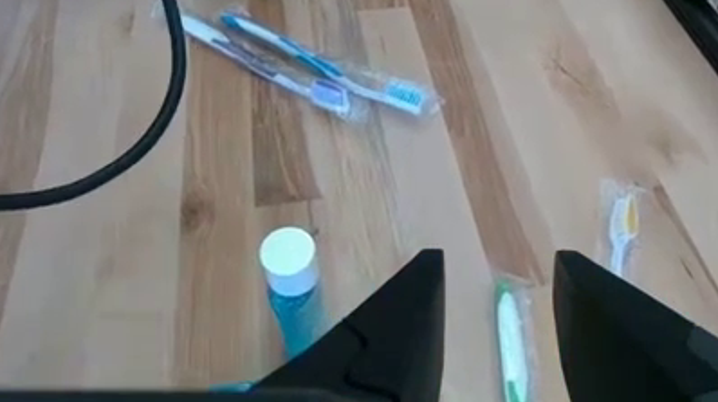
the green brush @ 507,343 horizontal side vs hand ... Right
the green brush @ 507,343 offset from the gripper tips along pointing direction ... 0.162 m
